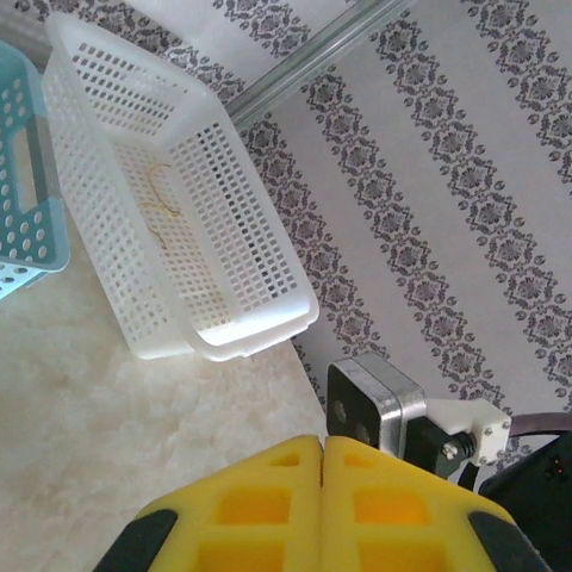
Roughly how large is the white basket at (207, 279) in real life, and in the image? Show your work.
Real span ≈ 34.7 cm
Edges: (91, 25), (237, 355)
Apparent span = √((237 - 91)² + (355 - 25)²) = 361 px
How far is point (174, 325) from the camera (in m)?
0.388
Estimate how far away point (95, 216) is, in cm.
42.5
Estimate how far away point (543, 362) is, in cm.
65.6
